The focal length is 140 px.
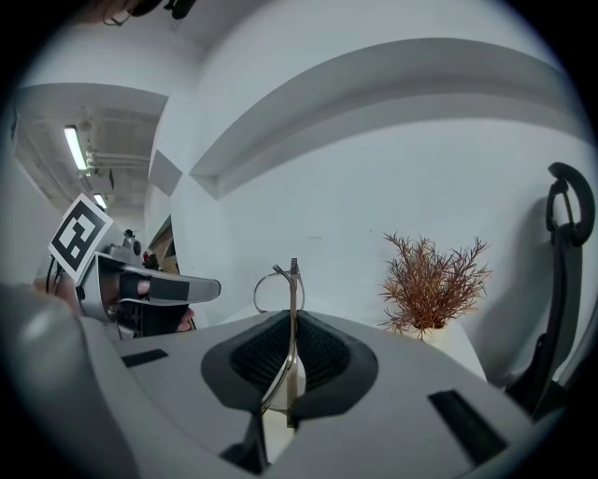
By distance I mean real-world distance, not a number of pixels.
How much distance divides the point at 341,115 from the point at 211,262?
845 mm

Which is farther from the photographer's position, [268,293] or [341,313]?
[268,293]

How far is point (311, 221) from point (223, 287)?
2.019 ft

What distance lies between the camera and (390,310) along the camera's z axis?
350 mm

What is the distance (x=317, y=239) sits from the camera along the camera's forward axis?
450mm

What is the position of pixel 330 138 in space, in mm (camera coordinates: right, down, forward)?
(100, -313, 382)

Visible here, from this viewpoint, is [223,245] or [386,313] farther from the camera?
[223,245]

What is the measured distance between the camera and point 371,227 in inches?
14.26

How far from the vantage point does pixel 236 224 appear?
25.51 inches

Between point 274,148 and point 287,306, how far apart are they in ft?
2.087

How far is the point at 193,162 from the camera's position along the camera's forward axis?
1.786ft

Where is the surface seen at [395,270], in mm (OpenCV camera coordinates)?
(266, 87, 337)

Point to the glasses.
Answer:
(293, 286)

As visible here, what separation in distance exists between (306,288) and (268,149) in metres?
0.559

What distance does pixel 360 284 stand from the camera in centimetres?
39.4

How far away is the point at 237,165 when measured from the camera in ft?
1.983

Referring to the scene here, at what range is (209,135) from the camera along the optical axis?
0.455m

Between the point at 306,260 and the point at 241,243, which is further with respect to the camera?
the point at 241,243
